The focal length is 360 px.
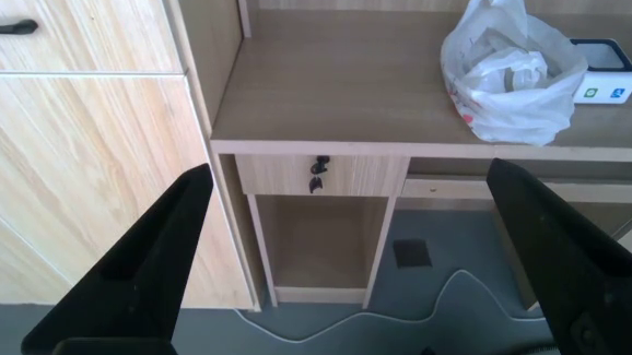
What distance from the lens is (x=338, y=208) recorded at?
3.518 ft

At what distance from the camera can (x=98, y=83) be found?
1.485 ft

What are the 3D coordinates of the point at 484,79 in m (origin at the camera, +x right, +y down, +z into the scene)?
(0.226, -0.132, 0.486)

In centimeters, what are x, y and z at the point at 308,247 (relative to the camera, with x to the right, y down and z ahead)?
(-2.1, 19.5, 98.8)

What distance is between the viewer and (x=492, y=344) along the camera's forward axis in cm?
92.1

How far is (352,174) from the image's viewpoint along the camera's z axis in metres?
0.586

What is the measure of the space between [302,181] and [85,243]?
0.462 metres

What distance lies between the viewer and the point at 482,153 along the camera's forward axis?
0.534 metres

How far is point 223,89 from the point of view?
59.1 centimetres

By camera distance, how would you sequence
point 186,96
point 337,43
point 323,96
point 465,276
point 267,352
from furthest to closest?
point 465,276 > point 267,352 > point 337,43 > point 323,96 > point 186,96

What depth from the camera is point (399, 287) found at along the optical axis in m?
1.014

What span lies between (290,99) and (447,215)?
0.786 meters

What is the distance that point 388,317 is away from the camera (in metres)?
0.964

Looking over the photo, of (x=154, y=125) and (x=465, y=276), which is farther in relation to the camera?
(x=465, y=276)

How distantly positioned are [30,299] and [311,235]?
733 mm

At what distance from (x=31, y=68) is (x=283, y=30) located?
1.433ft

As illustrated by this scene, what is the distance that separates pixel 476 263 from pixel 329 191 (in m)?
0.680

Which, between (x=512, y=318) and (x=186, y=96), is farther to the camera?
(x=512, y=318)

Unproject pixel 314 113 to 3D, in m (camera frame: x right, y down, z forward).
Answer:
(-0.004, -0.100, 0.566)

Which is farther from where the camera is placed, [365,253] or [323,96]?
[365,253]

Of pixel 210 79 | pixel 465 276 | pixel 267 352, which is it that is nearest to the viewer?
pixel 210 79

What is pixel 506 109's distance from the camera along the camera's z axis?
0.495 metres

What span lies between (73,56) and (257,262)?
0.569 m
